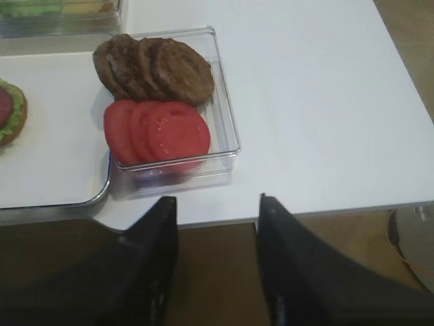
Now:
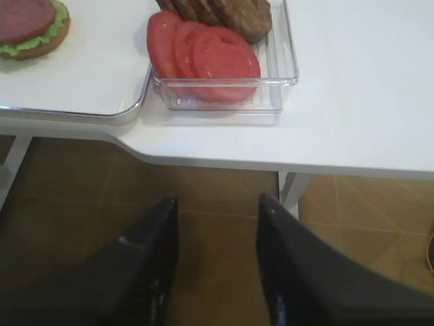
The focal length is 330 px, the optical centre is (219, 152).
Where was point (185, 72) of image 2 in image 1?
[144, 154]
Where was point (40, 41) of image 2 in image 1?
[3, 134]
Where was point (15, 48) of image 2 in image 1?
out of view
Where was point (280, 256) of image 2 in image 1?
on the gripper
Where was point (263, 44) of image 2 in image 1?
[209, 103]
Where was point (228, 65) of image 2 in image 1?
[181, 136]
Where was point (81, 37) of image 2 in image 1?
[40, 118]
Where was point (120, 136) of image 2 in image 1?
[93, 216]
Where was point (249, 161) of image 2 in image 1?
[211, 220]
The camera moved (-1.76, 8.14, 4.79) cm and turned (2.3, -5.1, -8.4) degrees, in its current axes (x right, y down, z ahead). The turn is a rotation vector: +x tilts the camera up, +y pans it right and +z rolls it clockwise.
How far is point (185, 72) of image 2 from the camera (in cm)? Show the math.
Same point in image 1: (144, 154)
Lens distortion: small
With the camera's turn undone = (144, 154) rotated by (-2.3, 5.1, 8.4) degrees = (174, 158)
Shift in y = 158 - 72 = 86 px
Pixels from centre = 158 - 152 = 6 px
Depth = (focal length * move down - pixels from centre * move ahead) / shift = (330 * 8.14 - 6 * 4.79) / 86 = (2686.2 - 28.74) / 86 = 2657.46 / 86 = 30.9 cm
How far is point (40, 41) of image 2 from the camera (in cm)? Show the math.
Same point in image 1: (3, 134)
Lens distortion: small
With the camera's turn undone = (3, 134) rotated by (-2.3, 5.1, 8.4) degrees = (47, 120)
Shift in y = 120 - 41 = 79 px
Pixels from centre = 120 - 152 = -32 px
Depth = (focal length * move down - pixels from centre * move ahead) / shift = (330 * 8.14 - (-32) * 4.79) / 79 = (2686.2 - (-153.28)) / 79 = 2839.48 / 79 = 35.9 cm
